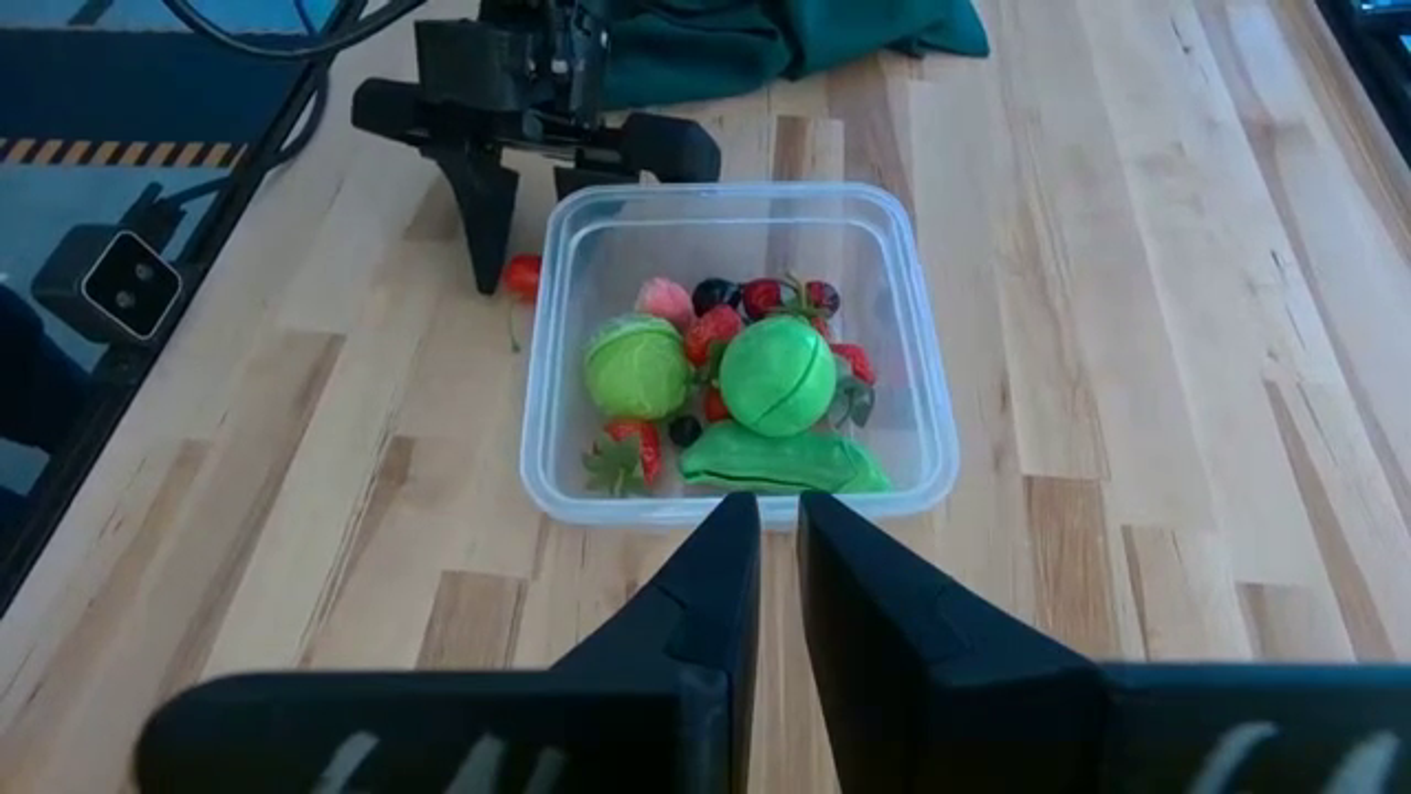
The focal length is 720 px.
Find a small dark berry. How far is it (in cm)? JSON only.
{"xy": [684, 431], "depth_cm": 33.8}
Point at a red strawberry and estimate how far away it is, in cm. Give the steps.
Location: (625, 459)
Edge pixels: (585, 457), (660, 457)
Apparent size = 660 − 585 = 75 px
Real size ≈ 3.6 cm
Distance = focal length × real size / apparent size = 720 × 3.6 / 75 = 34.6 cm
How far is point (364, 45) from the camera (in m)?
0.51
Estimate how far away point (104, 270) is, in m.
0.34
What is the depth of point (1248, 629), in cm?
30.8
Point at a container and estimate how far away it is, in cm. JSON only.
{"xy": [684, 232], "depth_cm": 37.6}
